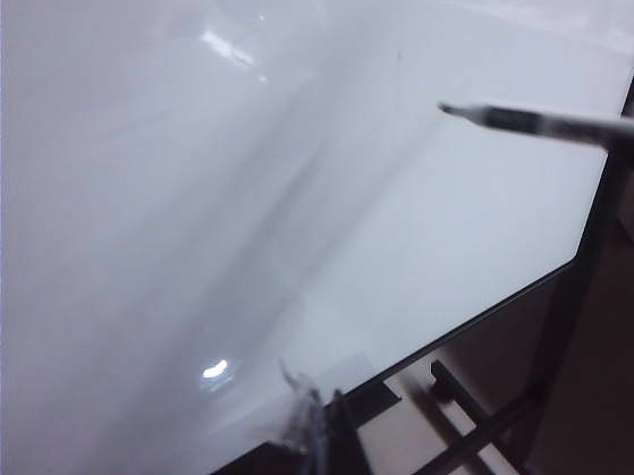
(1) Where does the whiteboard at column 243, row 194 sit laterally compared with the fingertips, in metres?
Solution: left by 0.076m
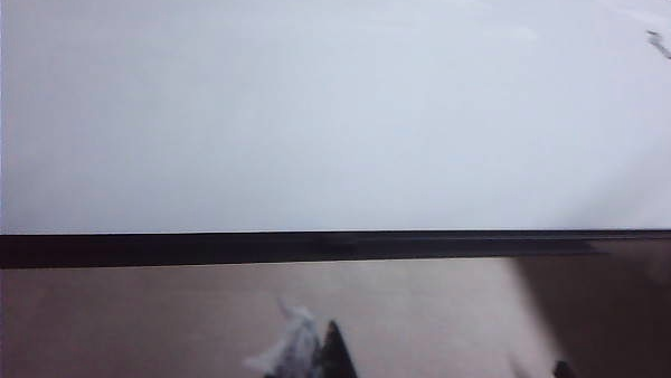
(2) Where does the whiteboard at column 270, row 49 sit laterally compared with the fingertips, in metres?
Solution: left by 0.070m
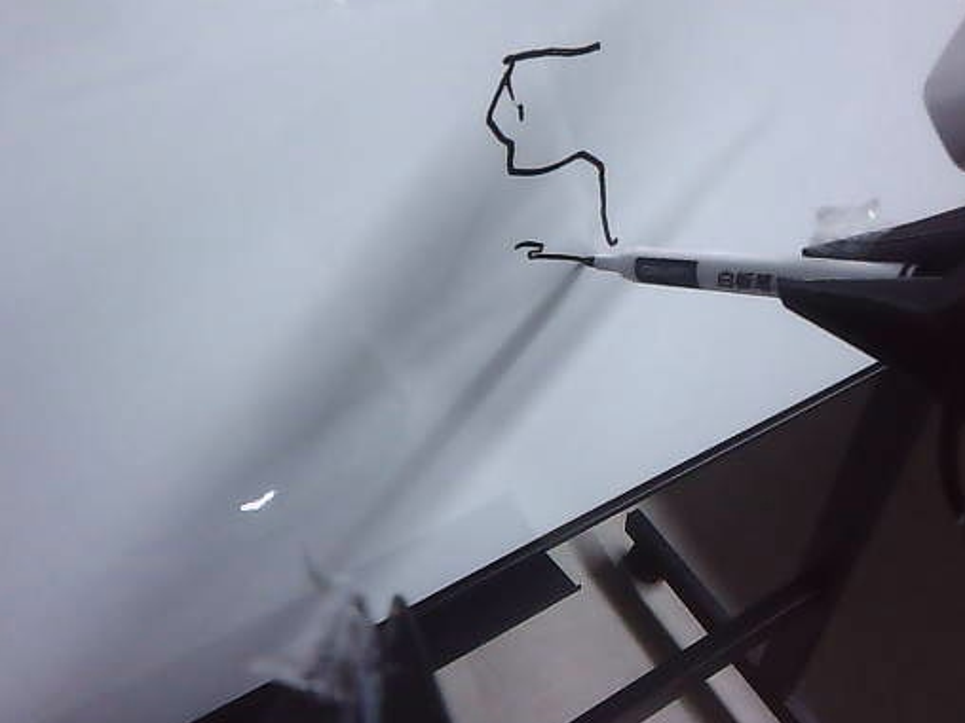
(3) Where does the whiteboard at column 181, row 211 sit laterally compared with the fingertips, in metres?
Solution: left by 0.076m
